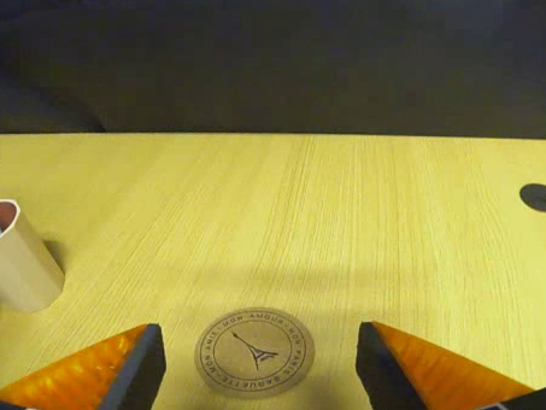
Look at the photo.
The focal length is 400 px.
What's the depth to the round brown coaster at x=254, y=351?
About 0.273 metres.
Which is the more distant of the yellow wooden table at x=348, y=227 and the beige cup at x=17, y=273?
The yellow wooden table.
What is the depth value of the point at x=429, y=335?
About 0.262 metres.
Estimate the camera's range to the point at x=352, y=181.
About 0.436 metres.
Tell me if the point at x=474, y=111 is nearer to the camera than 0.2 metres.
No.
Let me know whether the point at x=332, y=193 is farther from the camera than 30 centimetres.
Yes.
